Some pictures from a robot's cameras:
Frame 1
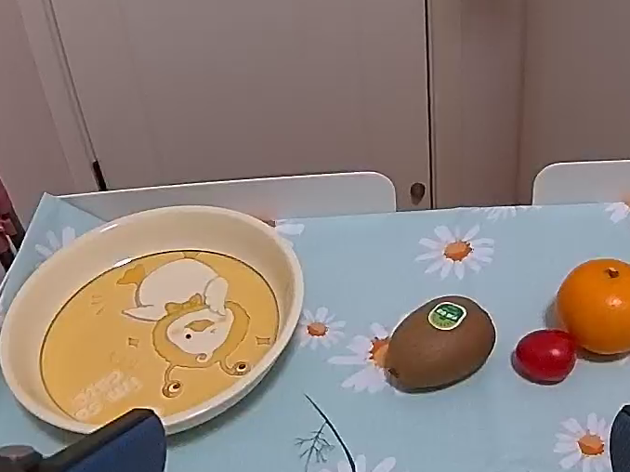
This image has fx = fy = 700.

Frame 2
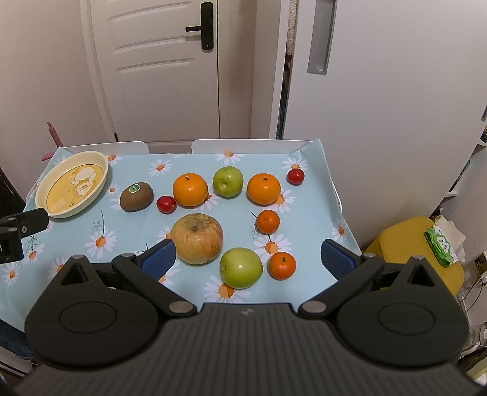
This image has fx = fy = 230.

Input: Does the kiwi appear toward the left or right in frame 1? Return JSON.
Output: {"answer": "right"}
